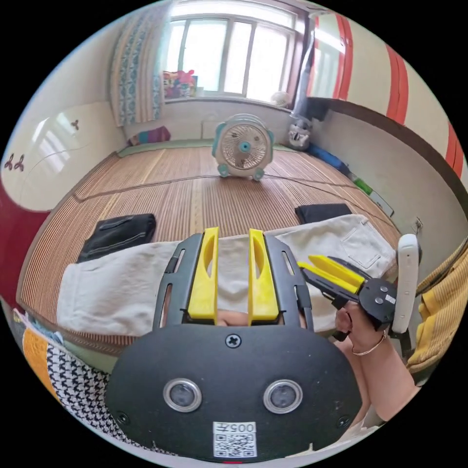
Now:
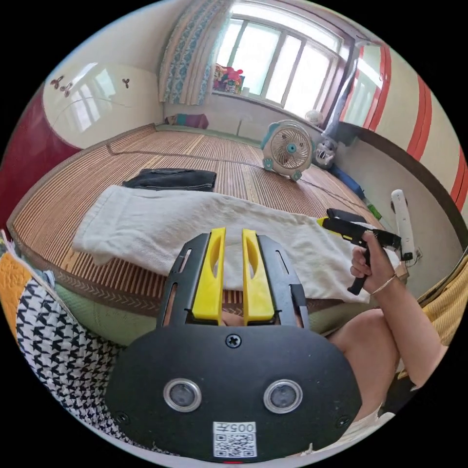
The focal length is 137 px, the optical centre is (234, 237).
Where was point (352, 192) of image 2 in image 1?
[334, 170]
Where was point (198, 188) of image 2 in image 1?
[132, 241]
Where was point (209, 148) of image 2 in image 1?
[166, 168]
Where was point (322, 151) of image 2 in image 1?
[295, 133]
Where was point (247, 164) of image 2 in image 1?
[201, 177]
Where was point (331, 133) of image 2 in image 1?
[301, 111]
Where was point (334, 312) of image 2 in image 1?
hidden
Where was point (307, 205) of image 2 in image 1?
[269, 209]
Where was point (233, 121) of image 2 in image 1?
[194, 124]
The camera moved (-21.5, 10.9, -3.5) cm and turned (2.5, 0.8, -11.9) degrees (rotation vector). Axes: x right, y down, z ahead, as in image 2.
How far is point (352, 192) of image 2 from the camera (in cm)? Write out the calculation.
Same point in image 1: (334, 170)
Lens distortion: too large to triangulate
Estimated depth ≈ 132.0 cm
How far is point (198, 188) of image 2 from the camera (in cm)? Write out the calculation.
Same point in image 1: (132, 241)
Lens distortion: too large to triangulate
Estimated depth ≈ 39.9 cm
